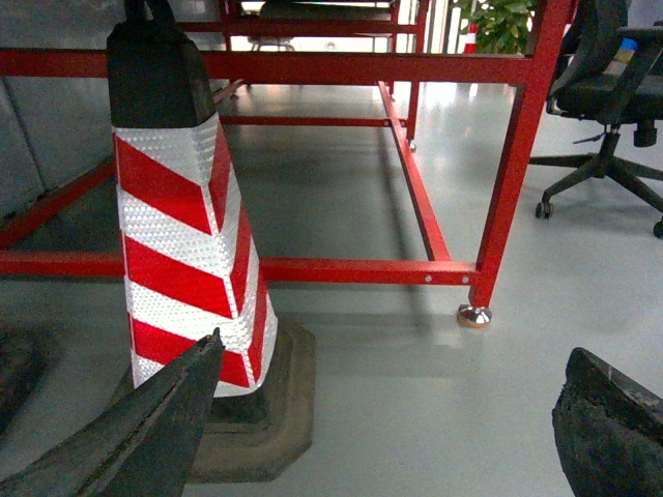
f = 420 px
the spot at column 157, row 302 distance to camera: 22.7 inches
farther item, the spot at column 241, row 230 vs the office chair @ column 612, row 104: the office chair @ column 612, row 104
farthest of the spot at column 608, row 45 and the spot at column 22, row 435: the spot at column 608, row 45
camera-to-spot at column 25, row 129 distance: 49.1 inches
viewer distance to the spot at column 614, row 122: 48.6 inches
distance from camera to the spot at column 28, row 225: 43.3 inches
